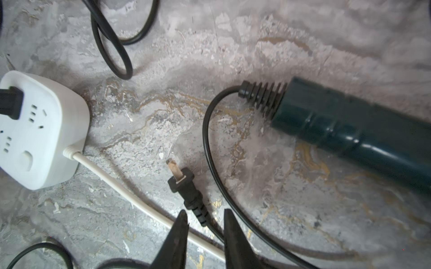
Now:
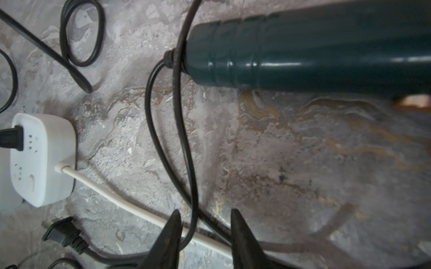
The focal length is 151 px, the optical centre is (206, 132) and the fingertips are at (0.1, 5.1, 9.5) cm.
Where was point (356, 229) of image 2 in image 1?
out of view
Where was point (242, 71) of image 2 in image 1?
[340, 141]
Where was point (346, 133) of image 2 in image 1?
[379, 204]
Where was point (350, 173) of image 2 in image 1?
[373, 235]
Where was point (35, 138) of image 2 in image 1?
[42, 112]
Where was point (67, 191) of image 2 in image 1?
[68, 176]
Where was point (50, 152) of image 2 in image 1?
[62, 134]
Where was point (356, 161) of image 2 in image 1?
[380, 227]
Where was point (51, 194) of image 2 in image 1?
[52, 179]
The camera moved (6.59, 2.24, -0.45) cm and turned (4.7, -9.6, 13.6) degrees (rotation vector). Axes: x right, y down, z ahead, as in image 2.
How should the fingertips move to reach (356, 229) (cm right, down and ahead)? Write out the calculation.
In image 1: out of view, so can't triangulate
Estimated depth ≈ 8.2 cm
Right of the camera ≈ 8.1 cm
Down from the camera ≈ 4.9 cm
From the fingertips = (right, down, depth) - fingertips = (8.1, 4.9, 8.2) - (0.1, 5.1, 9.5) = (8.0, -0.2, -1.3) cm
Between the fingers? no
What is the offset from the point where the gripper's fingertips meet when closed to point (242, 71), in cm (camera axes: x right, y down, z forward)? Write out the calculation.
In image 1: (340, 141)
Lens distortion: small
With the camera's turn undone = (340, 141) rotated by (-4.7, 9.6, -13.6) degrees = (393, 115)
Disparity in x = 393 - 242 = 151 px
Pixels from centre = 393 - 206 = 187 px
Depth = (focal length · move right - pixels from centre · move ahead) / disparity = (151 · 6.59 - 187 · (-0.45)) / 151 = (995.09 - (-84.15)) / 151 = 1079.24 / 151 = 7.1 cm
Right of the camera ≈ 1.7 cm
Down from the camera ≈ -2.7 cm
From the fingertips = (right, down, depth) - fingertips = (1.7, -2.7, 7.1) - (0.1, 5.1, 9.5) = (1.6, -7.8, -2.4) cm
Between the fingers? no
